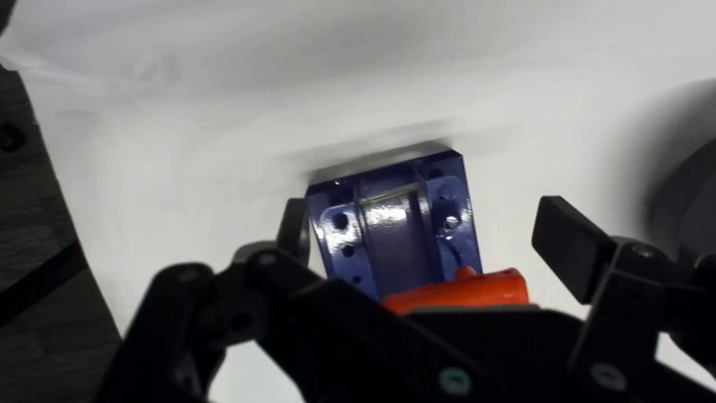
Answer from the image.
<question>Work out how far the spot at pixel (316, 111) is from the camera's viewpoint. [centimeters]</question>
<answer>34.8 cm.</answer>
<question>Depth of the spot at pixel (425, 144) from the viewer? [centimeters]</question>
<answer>35.3 cm.</answer>
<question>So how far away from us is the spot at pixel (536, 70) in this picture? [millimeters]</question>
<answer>339 mm.</answer>
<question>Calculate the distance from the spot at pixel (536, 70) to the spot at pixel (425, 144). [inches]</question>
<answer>4.2 in.</answer>
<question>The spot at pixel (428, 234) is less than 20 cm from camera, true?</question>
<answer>No.</answer>
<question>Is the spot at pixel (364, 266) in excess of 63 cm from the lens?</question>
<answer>No.</answer>
